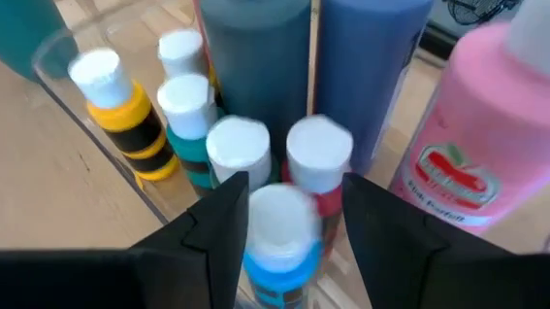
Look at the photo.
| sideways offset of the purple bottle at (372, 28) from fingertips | 0.032 meters right |
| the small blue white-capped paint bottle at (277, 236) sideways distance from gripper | 0.007 meters left |
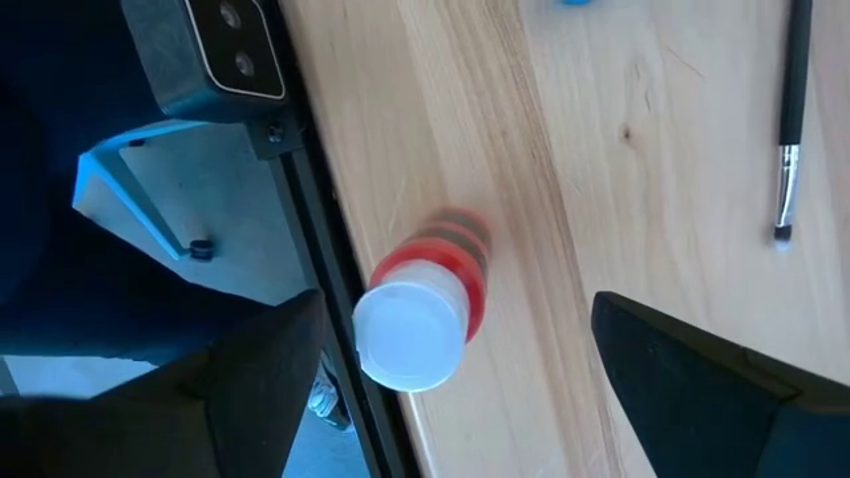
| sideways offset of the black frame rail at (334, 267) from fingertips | 0.053 meters left |
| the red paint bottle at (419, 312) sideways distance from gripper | 0.011 meters left |
